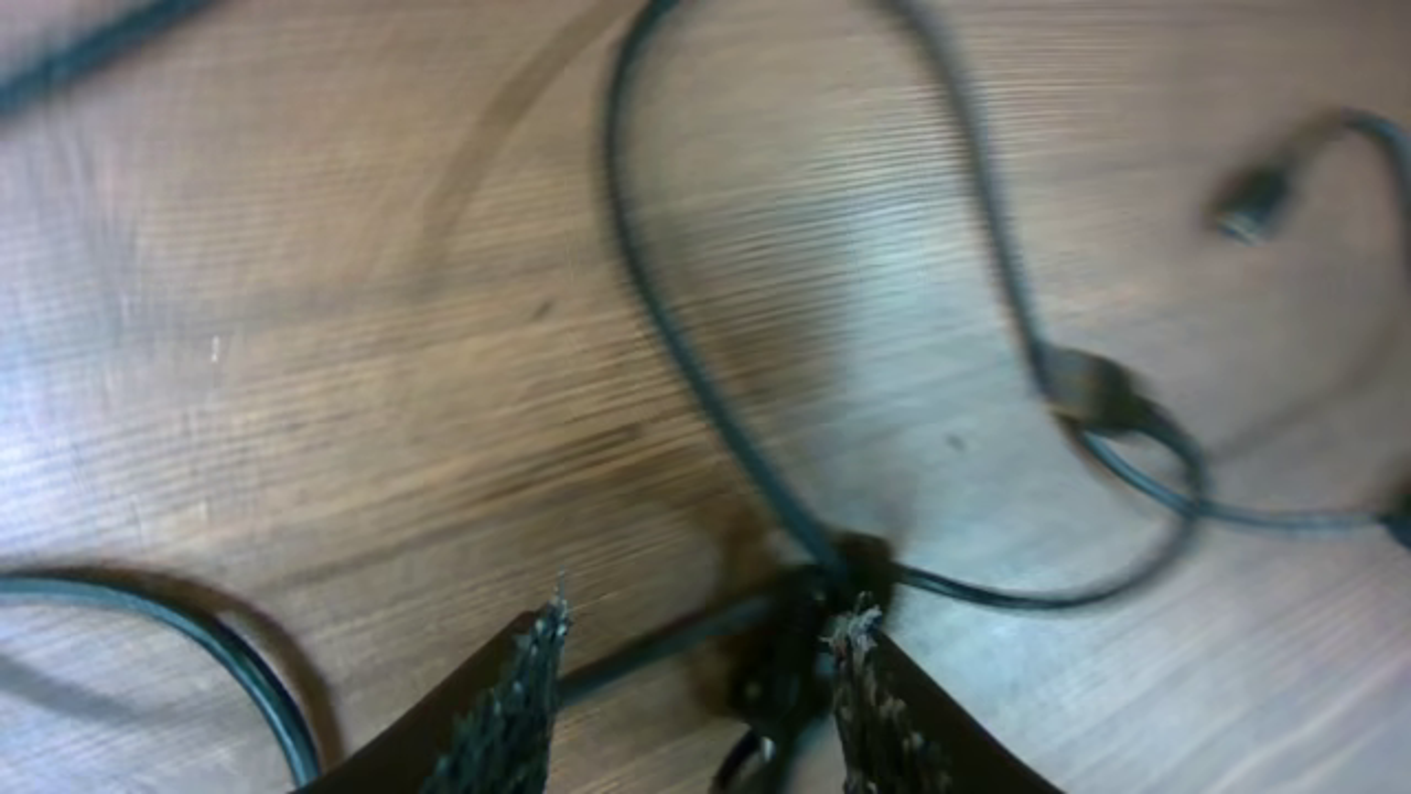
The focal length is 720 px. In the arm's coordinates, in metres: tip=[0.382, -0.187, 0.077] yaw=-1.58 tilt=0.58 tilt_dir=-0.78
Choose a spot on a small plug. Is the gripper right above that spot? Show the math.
Small plug: at (1251, 206)
Where the gripper would land: (551, 516)
Offset right in the picture ≈ 0.290 m
Offset up in the picture ≈ 0.106 m
Picture right, in the arm's axes = (cos(yaw), sin(yaw)) = (cos(-1.58), sin(-1.58)) = (-0.009, -1.000)
Picture up, in the arm's axes = (-sin(yaw), cos(yaw)) = (1.000, -0.009)
Move = offset right * picture right + offset up * picture up = 0.290 * (-0.009, -1.000) + 0.106 * (1.000, -0.009) = (0.103, -0.291) m
New position = tip + move = (0.382, -0.187) + (0.103, -0.291) = (0.485, -0.478) m
Length of the move = sqrt(0.103^2 + (-0.291)^2) = 0.309 m
Lined up (within 0.02 m)? 0.309 >= 0.02, so no
